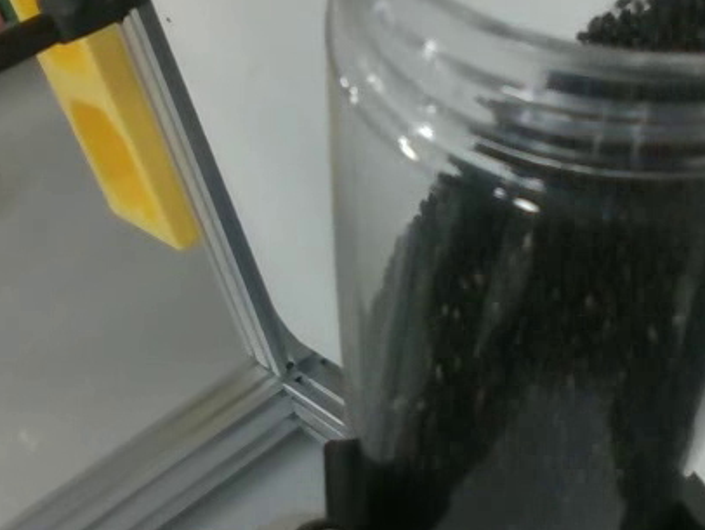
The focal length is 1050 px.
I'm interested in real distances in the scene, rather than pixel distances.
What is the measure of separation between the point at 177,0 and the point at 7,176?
1113 millimetres

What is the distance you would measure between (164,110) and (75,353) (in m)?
0.46

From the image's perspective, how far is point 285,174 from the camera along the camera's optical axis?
0.63 metres

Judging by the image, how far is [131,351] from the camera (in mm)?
1180

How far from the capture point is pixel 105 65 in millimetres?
840

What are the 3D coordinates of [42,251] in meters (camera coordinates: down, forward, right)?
(-0.019, 1.420, -0.420)

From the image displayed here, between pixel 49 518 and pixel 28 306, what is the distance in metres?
0.47

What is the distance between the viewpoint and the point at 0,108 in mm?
1871

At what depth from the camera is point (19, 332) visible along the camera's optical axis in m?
1.27

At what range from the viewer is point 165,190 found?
900mm

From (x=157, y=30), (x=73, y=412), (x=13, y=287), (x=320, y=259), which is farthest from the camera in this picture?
(x=13, y=287)

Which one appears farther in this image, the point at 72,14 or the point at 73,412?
the point at 73,412

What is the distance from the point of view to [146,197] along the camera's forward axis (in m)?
0.94

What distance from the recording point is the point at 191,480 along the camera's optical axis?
927 mm

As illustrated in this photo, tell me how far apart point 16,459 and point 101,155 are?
338 millimetres

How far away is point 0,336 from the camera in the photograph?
4.168ft

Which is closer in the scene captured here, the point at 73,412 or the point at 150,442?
the point at 150,442

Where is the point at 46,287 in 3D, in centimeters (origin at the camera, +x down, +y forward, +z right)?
(2.9, 134.1, -39.3)

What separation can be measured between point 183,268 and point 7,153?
1.895ft

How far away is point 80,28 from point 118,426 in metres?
0.52

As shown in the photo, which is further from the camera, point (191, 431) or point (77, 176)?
point (77, 176)

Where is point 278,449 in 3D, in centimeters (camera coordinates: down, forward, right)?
(17.3, 97.7, -6.9)

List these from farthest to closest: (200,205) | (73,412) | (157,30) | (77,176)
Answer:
(77,176), (73,412), (200,205), (157,30)
